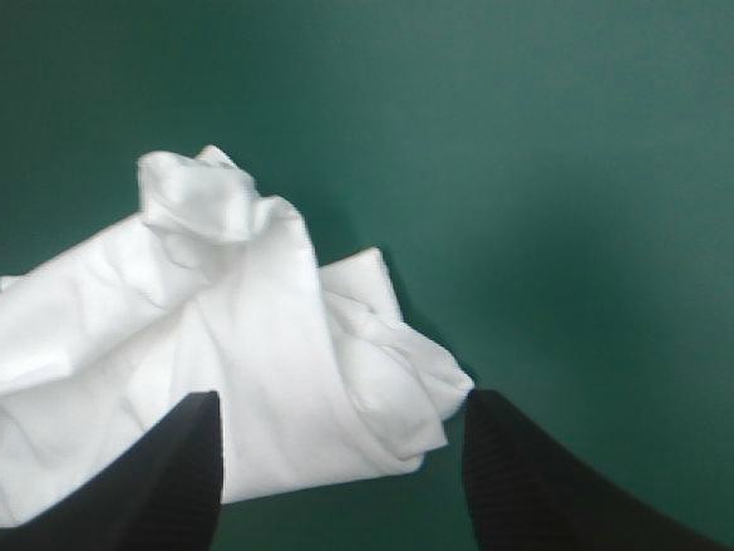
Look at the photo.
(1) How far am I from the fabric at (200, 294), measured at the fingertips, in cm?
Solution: 14.2 cm.
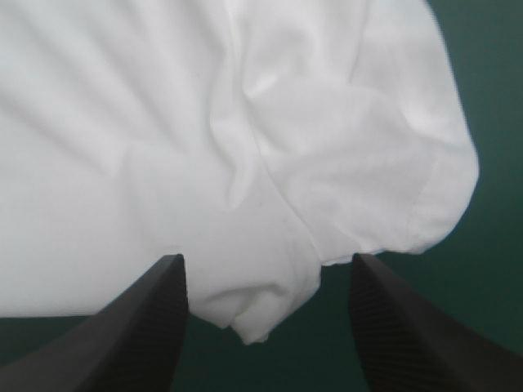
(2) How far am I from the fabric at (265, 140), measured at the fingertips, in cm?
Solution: 9.9 cm.
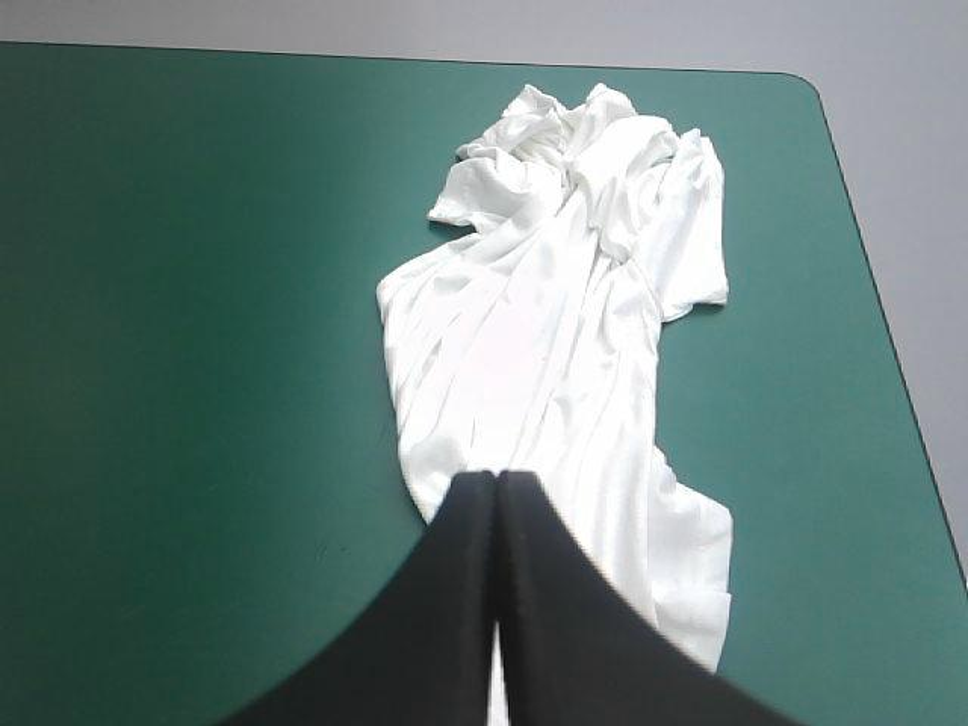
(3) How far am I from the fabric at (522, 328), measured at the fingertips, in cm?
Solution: 42.1 cm.
